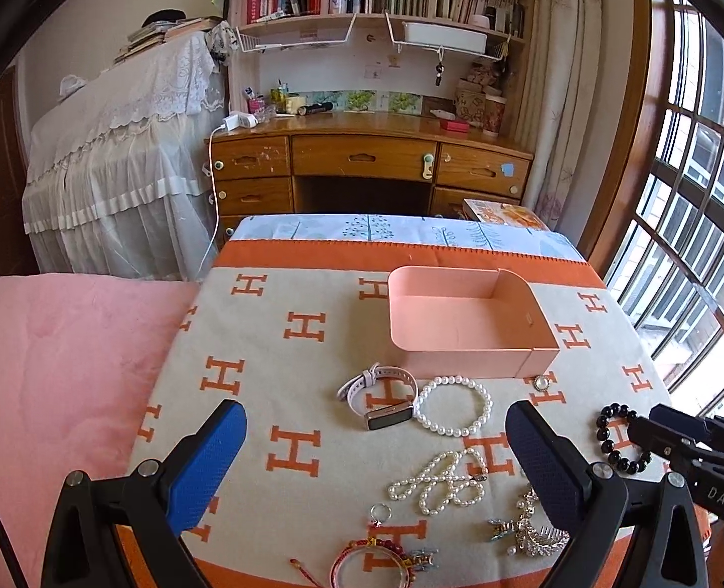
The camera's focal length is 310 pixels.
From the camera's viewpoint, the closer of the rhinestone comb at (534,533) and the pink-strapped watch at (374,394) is the rhinestone comb.
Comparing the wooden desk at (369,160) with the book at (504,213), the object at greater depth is the wooden desk.
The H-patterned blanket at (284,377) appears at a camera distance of 30.1 cm.
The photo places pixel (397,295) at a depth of 39.0 cm.
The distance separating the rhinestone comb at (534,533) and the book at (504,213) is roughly 86.0 cm.
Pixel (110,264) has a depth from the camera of 115.2 cm.
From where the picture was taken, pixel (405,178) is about 102.0 cm away.
